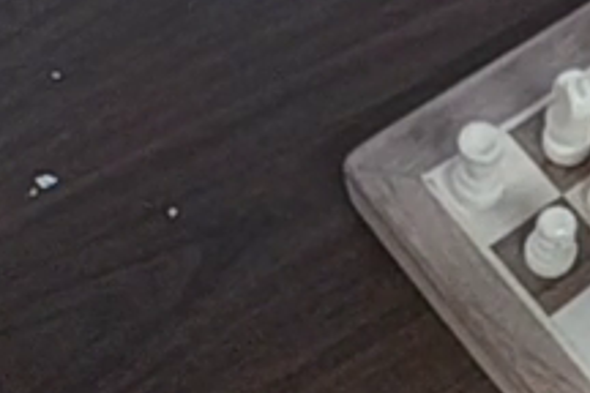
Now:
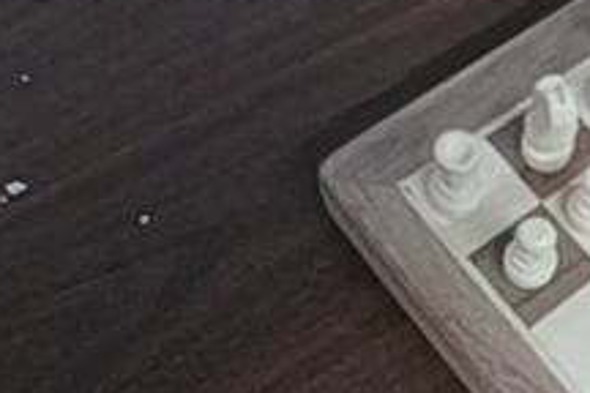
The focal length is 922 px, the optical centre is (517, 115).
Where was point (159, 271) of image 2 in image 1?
[187, 262]
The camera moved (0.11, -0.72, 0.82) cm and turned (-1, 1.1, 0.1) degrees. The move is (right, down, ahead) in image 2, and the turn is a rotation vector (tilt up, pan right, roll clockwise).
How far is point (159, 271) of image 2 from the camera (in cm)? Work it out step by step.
Same point in image 1: (187, 262)
Lens distortion: too large to triangulate
Depth by eye ≈ 29.7 cm
